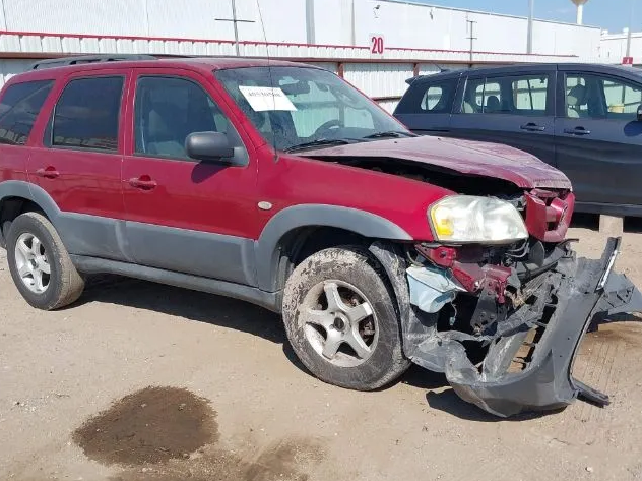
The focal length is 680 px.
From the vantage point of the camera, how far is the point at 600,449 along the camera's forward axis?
10.8 ft

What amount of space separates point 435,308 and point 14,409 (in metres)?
2.48

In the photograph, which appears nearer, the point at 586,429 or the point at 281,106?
the point at 586,429

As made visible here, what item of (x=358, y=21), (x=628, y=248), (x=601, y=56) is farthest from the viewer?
(x=601, y=56)

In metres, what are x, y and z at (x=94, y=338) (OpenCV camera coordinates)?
(-1.67, 0.72, 4.94)

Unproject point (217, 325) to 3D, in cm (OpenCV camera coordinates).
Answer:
(-78, 64, 509)

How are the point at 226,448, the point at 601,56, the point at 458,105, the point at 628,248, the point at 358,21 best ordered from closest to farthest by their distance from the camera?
1. the point at 226,448
2. the point at 628,248
3. the point at 458,105
4. the point at 358,21
5. the point at 601,56

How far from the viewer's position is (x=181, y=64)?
15.0 ft

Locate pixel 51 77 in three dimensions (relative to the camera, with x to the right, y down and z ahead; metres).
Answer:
(-2.12, -1.28, 5.31)

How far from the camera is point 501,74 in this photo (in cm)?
809

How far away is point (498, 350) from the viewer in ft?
11.5

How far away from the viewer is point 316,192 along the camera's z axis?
12.7 feet

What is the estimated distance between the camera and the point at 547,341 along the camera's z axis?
346 centimetres

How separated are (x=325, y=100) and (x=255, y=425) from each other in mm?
2367

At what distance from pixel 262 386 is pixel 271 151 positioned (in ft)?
4.66

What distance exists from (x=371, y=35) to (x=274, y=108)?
38.0 m

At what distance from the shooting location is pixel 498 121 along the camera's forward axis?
7985 mm

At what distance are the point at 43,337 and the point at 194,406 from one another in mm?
1773

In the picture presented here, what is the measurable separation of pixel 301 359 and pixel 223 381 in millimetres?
512

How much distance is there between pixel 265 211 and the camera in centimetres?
405

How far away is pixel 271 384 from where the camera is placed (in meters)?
4.08

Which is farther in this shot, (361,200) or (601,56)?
(601,56)

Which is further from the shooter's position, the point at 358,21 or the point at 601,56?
the point at 601,56
